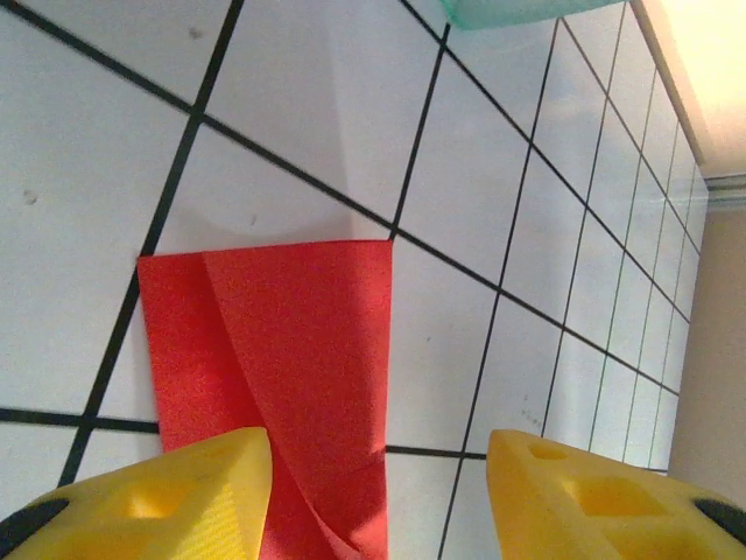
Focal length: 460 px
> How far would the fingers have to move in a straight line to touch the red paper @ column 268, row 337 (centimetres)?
I'd put it at 8.9cm.
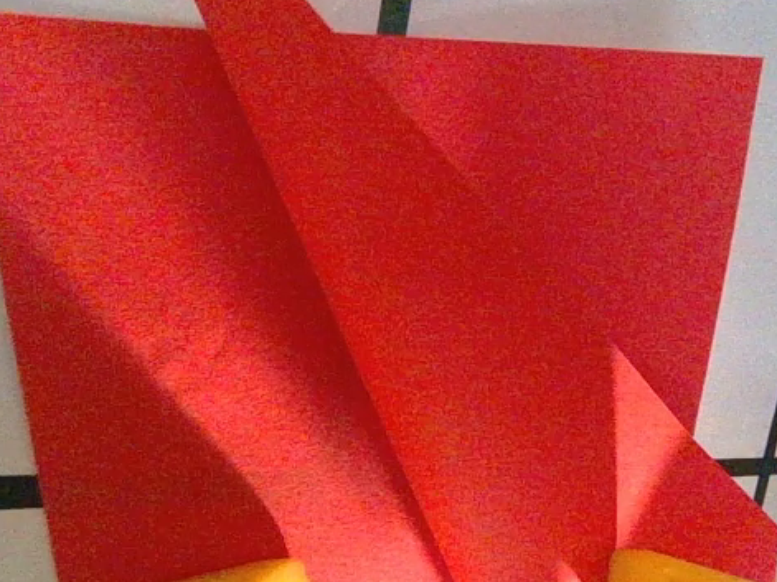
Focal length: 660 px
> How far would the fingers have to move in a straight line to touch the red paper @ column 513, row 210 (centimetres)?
I'd put it at 5.4cm.
